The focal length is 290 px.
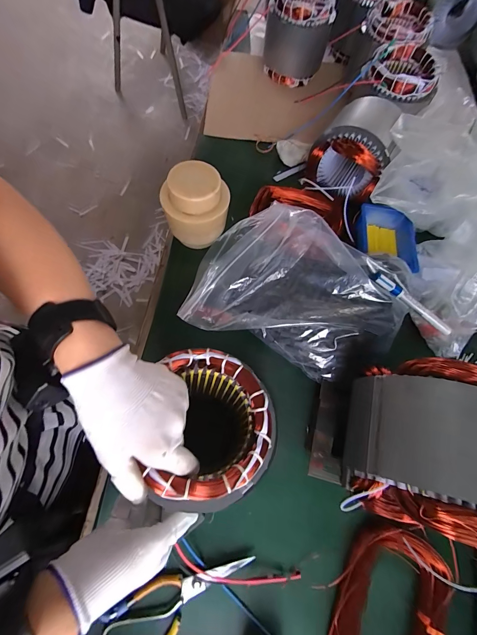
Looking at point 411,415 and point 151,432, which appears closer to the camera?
point 151,432

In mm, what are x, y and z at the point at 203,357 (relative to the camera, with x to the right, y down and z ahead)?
(-36, 42, 307)

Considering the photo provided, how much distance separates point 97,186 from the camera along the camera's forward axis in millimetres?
1742

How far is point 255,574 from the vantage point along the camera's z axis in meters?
0.367

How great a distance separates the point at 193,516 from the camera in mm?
304

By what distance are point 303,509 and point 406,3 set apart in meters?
1.136

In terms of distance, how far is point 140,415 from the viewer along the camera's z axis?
0.227 metres

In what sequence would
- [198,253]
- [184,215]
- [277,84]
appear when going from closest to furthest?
1. [184,215]
2. [198,253]
3. [277,84]

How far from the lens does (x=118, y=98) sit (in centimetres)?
221.2

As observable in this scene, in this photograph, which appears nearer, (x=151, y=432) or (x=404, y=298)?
(x=151, y=432)

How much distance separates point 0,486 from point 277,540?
0.329 meters

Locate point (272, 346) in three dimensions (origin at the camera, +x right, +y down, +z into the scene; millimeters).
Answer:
(53, 46, 464)

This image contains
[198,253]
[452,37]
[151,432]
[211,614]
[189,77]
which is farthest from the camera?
[189,77]

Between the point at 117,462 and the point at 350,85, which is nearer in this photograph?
the point at 117,462

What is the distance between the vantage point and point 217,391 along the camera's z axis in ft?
1.106

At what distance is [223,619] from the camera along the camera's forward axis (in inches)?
14.18

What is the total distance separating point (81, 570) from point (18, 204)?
318 mm

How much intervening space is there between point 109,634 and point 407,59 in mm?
1128

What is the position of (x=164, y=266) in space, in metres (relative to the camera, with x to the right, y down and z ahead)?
(-0.141, -0.097, 0.563)

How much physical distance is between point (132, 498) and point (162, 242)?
4.742ft

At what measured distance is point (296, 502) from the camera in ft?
1.357

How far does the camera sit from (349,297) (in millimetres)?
429

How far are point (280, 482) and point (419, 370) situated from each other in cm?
25.6
